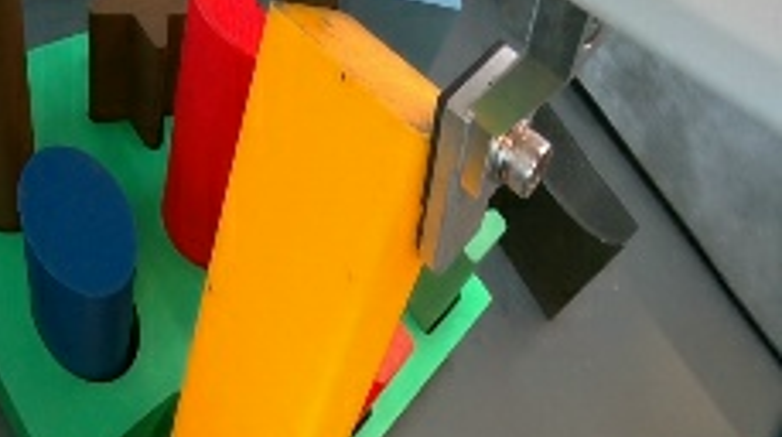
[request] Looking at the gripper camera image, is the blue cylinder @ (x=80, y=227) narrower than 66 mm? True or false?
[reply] true
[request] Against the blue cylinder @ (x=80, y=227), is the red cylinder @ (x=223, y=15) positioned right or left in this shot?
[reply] right
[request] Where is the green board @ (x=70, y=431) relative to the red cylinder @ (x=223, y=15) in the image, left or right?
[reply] left
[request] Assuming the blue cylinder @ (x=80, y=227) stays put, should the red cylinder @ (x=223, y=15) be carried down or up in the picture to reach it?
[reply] down
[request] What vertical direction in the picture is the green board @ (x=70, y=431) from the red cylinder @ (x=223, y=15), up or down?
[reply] down
